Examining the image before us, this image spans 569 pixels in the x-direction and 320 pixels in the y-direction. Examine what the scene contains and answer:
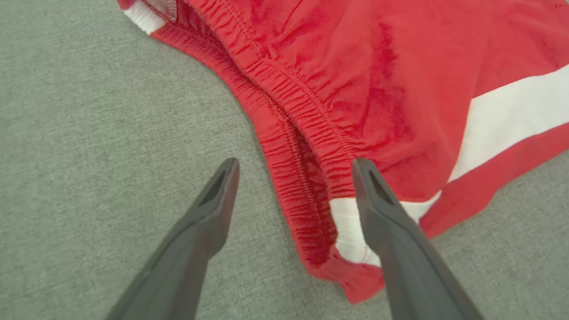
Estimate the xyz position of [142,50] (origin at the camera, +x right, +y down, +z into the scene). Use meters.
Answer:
(-0.081, -0.062, 0.161)

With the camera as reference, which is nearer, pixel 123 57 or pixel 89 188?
pixel 89 188

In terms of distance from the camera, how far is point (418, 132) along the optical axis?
128mm

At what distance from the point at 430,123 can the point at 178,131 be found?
11.9cm

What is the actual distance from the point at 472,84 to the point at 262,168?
12.4 cm

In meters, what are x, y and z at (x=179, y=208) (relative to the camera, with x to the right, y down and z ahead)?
(-0.046, 0.021, 0.131)

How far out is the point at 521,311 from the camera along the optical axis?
0.139 meters

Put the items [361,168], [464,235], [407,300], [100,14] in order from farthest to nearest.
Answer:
[100,14]
[464,235]
[361,168]
[407,300]

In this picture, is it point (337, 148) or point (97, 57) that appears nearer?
point (337, 148)

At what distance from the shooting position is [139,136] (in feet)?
0.462

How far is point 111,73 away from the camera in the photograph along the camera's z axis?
0.501ft

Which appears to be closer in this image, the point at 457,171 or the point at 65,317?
the point at 65,317

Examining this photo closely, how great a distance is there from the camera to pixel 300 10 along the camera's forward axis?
0.146 meters

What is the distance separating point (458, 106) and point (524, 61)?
0.094 metres

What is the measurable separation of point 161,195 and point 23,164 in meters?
0.065

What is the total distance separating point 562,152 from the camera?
0.558ft

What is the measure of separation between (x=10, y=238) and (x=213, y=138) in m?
0.092

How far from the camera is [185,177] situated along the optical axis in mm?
136

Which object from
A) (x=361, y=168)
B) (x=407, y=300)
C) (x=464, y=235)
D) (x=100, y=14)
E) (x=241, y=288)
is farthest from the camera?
(x=100, y=14)

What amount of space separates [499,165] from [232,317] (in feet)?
0.495

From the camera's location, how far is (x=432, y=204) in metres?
0.138

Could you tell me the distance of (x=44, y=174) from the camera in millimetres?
130

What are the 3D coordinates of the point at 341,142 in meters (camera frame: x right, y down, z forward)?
(0.025, -0.008, 0.127)
